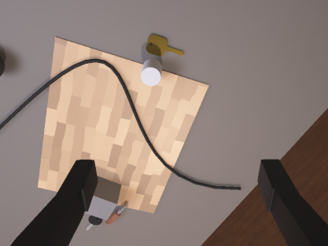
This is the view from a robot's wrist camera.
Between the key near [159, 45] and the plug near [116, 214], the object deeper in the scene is the plug.
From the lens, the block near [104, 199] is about 51 cm away.
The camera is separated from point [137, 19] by 40 cm.
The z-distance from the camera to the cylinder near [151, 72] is 40 cm.
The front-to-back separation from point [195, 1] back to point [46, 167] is 15 cm.
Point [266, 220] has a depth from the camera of 154 cm.
